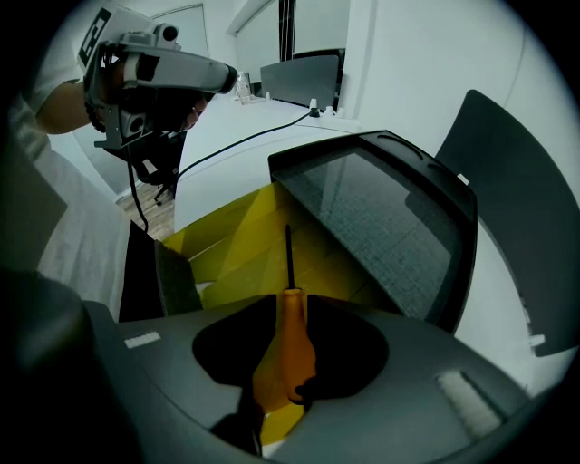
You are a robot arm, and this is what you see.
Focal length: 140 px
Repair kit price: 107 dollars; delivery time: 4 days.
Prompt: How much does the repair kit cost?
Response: 107 dollars

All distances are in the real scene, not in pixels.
Prompt: Let me check the distance from the spot at pixel <289, 182> to the spot at pixel <275, 239>. A rough figure will do. Say it as you would aloud.
Response: three inches

Prompt: Measure how far the screwdriver seen at <288, 335> and the point seen at <235, 245> are from each other. A rough figure will do. Say it as you would aloud.
Response: four inches

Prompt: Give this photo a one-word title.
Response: Workbench

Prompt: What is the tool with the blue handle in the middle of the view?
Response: Its handle is orange, not blue.

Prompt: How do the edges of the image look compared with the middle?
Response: The corners fade to black, while the middle is brighter and clearer.

